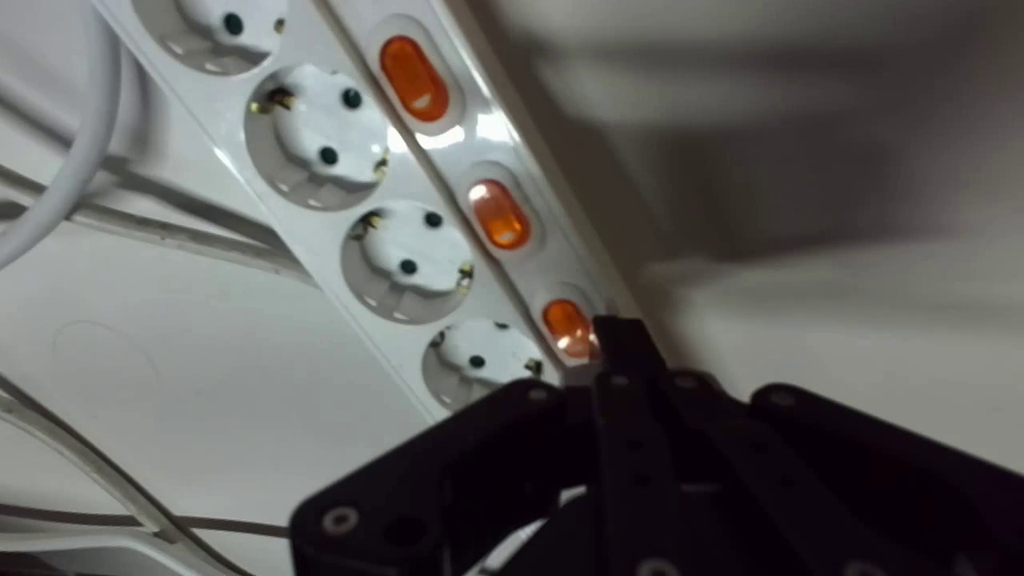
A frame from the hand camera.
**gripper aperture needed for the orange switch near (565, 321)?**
around 1.2 centimetres

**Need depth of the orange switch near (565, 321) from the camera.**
around 17.4 centimetres

